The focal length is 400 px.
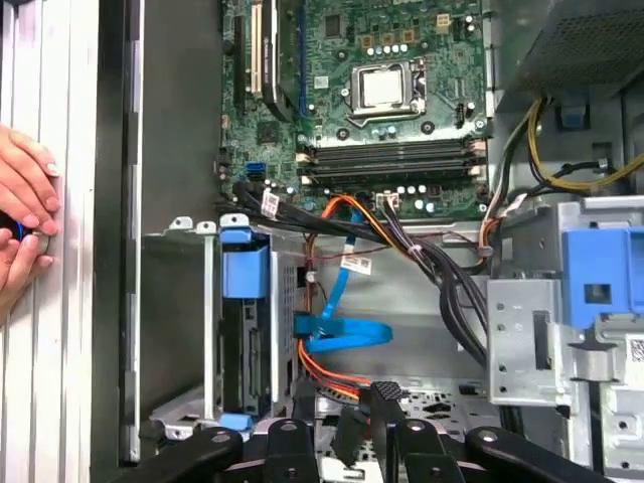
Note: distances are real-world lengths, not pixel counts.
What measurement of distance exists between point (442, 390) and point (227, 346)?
20.8 cm

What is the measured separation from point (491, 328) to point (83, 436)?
44.6 cm

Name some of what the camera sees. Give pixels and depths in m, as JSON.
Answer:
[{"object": "disk", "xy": [244, 331], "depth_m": 0.234}]

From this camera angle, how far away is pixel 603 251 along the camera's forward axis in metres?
0.181

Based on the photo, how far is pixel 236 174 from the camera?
1.269 ft

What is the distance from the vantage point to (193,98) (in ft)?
1.097

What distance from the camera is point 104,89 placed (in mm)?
236

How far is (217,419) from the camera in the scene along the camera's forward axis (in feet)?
0.761

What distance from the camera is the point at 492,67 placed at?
34.9cm

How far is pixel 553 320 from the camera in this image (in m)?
0.191

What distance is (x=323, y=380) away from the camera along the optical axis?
27.6 cm

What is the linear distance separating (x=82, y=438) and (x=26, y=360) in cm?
11.0

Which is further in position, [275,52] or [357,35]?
[357,35]

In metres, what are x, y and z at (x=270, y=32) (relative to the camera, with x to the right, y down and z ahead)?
(-0.040, -0.170, 0.313)

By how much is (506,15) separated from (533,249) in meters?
0.200

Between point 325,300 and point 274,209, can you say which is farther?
point 325,300

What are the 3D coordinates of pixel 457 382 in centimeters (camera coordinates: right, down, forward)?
(12.1, 12.0, 35.1)

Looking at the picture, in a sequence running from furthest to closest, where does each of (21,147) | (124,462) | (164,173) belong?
(21,147) > (164,173) > (124,462)
